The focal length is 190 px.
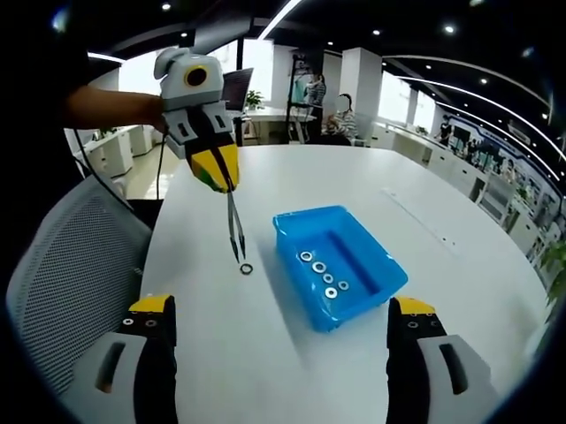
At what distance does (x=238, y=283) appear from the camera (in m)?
0.228

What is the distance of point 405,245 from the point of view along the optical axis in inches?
12.07

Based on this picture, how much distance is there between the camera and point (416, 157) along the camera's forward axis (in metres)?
2.733

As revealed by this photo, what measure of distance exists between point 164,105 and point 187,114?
3.3 cm

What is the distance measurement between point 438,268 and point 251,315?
0.333 metres

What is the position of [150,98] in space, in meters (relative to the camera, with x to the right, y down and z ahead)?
(-0.191, -0.168, 0.175)

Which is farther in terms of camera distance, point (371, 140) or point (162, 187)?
point (371, 140)

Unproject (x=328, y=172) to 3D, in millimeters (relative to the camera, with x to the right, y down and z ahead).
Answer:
(135, -134, 554)

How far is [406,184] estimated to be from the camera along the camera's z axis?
56.0cm

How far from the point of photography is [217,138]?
0.177 metres

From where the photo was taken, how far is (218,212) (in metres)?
0.351

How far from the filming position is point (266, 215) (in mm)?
356

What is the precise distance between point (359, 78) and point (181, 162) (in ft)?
13.833

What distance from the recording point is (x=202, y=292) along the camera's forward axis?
20.9 cm

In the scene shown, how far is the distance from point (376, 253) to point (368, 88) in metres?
4.533

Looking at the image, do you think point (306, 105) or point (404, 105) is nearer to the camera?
point (306, 105)

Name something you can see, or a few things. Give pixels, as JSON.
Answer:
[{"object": "thin tweezers", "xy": [241, 242]}]

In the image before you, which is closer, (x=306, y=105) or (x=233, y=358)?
(x=233, y=358)
